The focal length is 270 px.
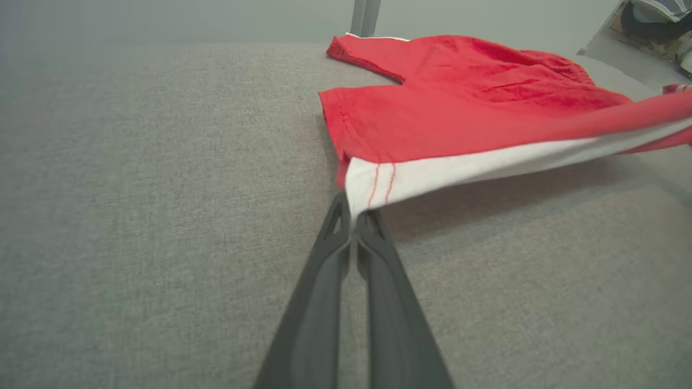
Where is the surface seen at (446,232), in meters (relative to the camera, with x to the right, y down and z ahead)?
(0.059, 0.026, 0.159)

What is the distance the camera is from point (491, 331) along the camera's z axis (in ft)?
0.430

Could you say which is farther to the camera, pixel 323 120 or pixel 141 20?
pixel 141 20

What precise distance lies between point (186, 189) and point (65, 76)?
0.171 metres

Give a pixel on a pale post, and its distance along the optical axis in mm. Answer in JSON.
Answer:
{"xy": [365, 15], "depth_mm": 579}

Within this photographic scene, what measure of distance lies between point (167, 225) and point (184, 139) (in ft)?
0.214

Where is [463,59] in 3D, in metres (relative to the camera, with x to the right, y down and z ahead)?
(0.118, -0.132, 0.267)

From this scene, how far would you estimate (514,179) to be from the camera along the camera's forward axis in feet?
0.643

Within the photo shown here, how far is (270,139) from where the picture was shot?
0.183 metres

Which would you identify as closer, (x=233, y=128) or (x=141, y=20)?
(x=233, y=128)

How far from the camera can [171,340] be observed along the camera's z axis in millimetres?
107

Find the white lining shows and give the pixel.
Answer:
(378, 178)

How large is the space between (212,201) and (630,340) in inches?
9.75

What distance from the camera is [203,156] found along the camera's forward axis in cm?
16.5

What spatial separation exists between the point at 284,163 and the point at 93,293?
0.113 metres

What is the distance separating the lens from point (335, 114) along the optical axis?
0.196 m

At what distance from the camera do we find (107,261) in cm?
11.9

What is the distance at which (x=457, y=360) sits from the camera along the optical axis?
0.396ft

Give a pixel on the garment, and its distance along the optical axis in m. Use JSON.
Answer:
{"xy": [475, 59], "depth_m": 0.265}
